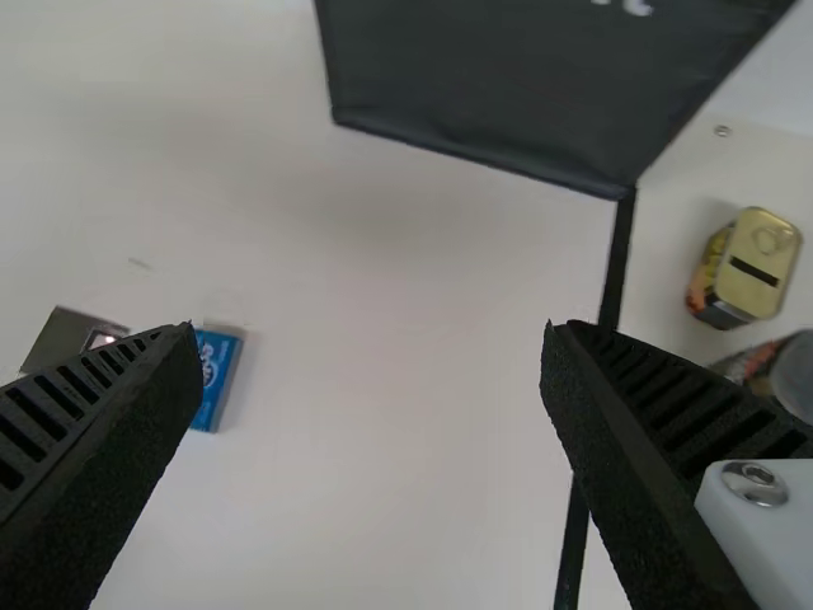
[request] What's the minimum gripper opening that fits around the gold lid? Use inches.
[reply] The breadth of the gold lid is about 2.2 inches.
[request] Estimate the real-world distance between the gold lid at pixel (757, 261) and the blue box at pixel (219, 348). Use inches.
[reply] From the gold lid at pixel (757, 261) to the blue box at pixel (219, 348) it is 17.9 inches.
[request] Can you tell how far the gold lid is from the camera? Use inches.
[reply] In this image, the depth of the gold lid is roughly 16.5 inches.
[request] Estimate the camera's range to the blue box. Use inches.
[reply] Looking through the camera, the blue box is about 15.8 inches away.
